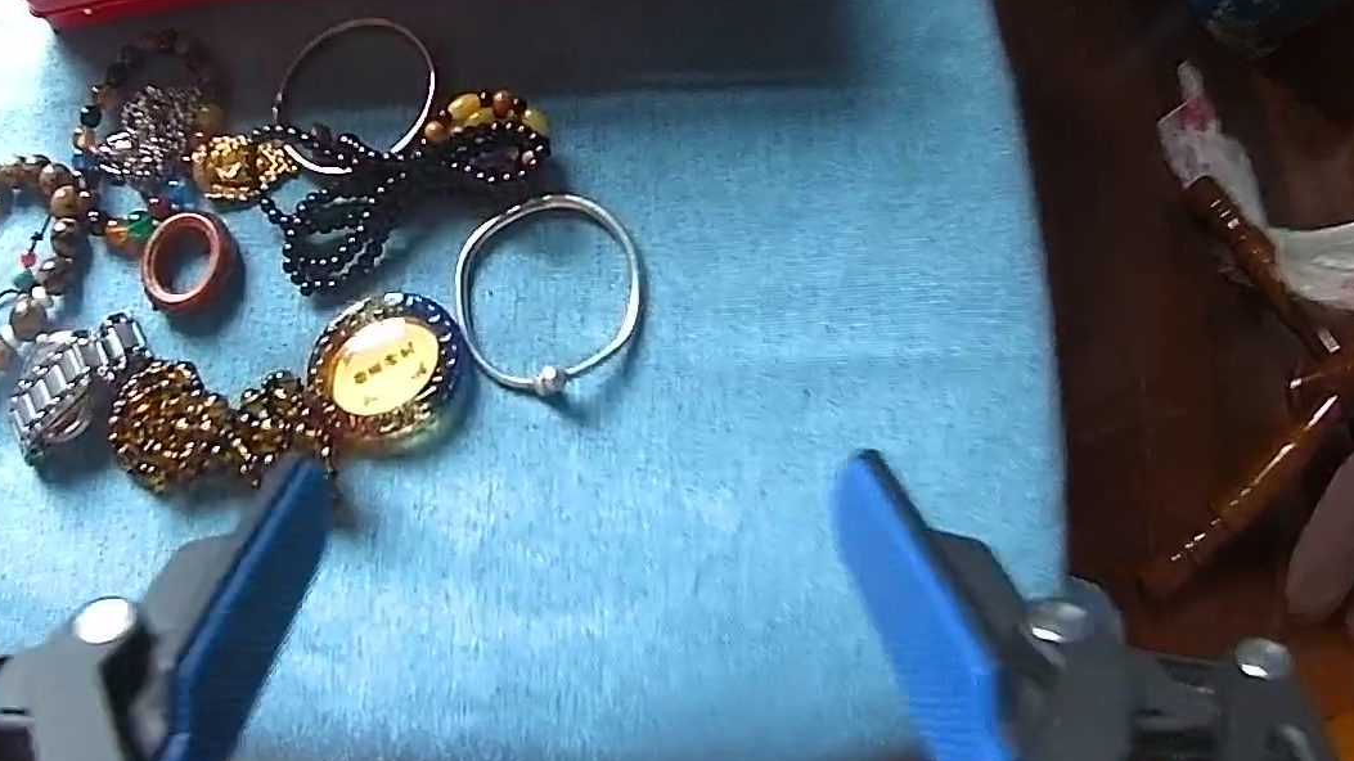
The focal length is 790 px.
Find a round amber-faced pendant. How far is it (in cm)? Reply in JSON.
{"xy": [383, 363], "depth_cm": 18.1}
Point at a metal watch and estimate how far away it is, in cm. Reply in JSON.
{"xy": [68, 381], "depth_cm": 17.9}
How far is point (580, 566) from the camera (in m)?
0.169
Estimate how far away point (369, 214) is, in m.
0.189
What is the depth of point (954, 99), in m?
0.198
